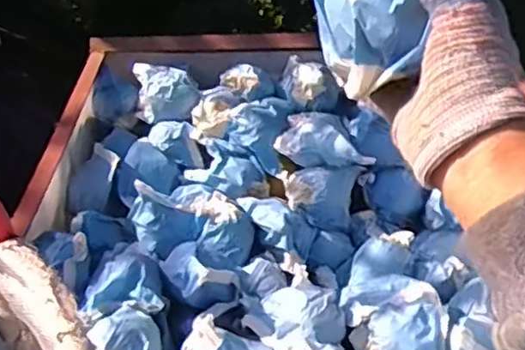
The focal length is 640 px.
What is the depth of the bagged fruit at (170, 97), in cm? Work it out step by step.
Endpoints: (138, 93), (200, 93)
Real span ≈ 11.8 cm
Apparent span = 200 - 138 = 62 px
Depth = focal length × real span / apparent span = 640 × 11.8 / 62 = 121.8 cm
